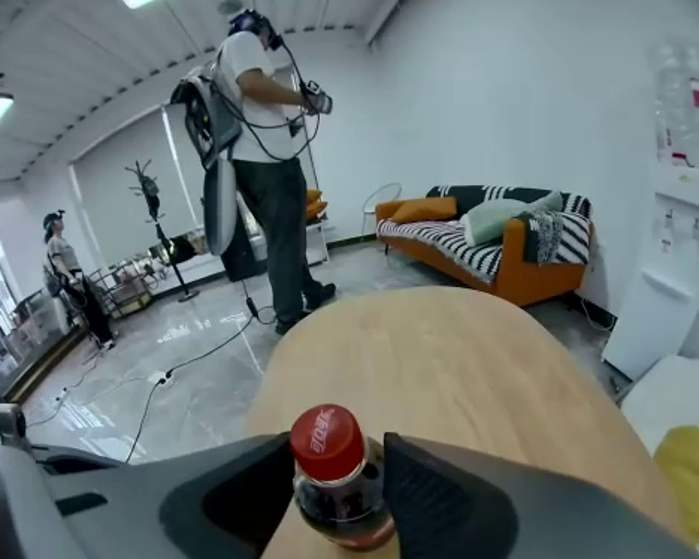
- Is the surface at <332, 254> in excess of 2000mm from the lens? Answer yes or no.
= yes
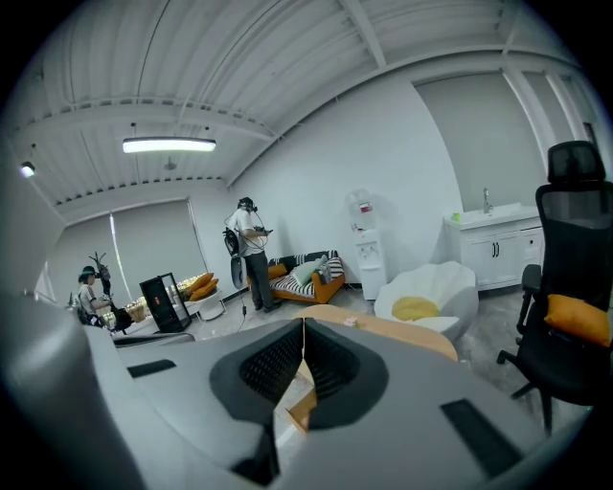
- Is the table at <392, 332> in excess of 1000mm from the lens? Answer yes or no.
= no
